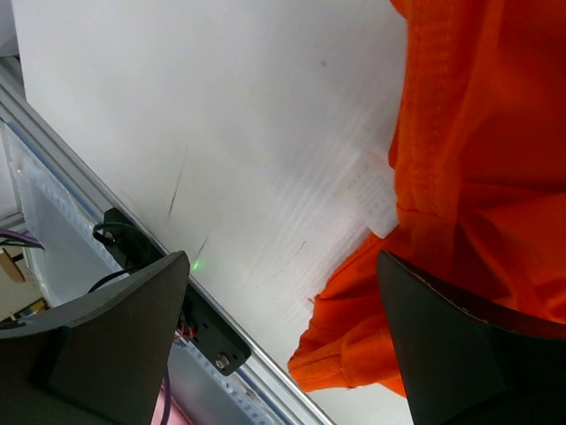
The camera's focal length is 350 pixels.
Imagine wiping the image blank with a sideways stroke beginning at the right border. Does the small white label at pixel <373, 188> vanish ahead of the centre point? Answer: Yes.
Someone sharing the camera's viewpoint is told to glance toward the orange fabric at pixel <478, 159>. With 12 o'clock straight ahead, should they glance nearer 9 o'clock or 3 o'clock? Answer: 3 o'clock.
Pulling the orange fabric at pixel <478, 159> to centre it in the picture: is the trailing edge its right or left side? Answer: Right.
